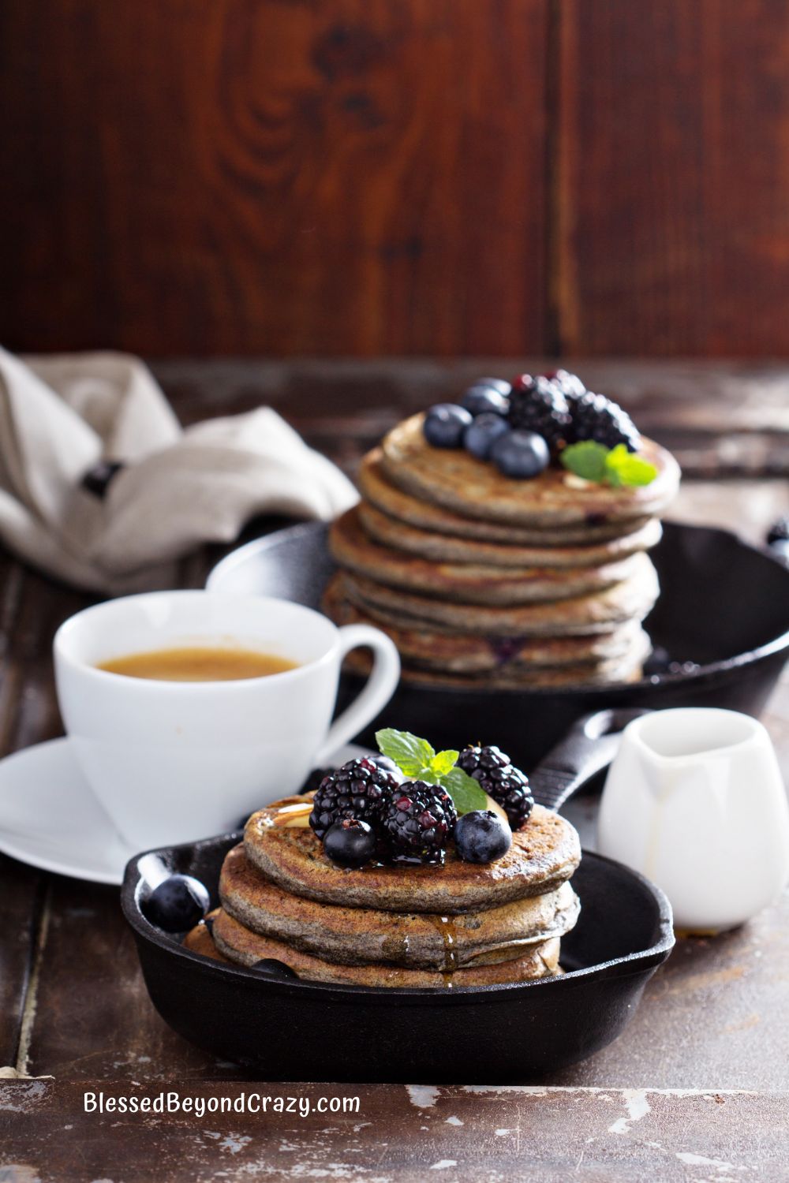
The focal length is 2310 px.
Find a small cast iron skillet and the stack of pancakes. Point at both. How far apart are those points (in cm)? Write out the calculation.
Small cast iron skillet: at (419, 1019), depth ≈ 58.0 cm
Stack of pancakes: at (394, 911), depth ≈ 59.6 cm
Offset in the image plane ≈ 2.6 cm
Depth offset = 59.6 − 58.0 = 1.6 cm
Distance = √(offset in the image plane² + depth offset²) = √(2.6² + 1.6²) = 3.1 cm
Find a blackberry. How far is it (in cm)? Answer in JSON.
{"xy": [352, 795], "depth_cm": 60.4}
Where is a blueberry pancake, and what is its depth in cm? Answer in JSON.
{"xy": [390, 927], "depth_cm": 59.2}
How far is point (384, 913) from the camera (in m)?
0.59
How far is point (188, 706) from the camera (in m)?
0.71
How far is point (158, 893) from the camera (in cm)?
63.7
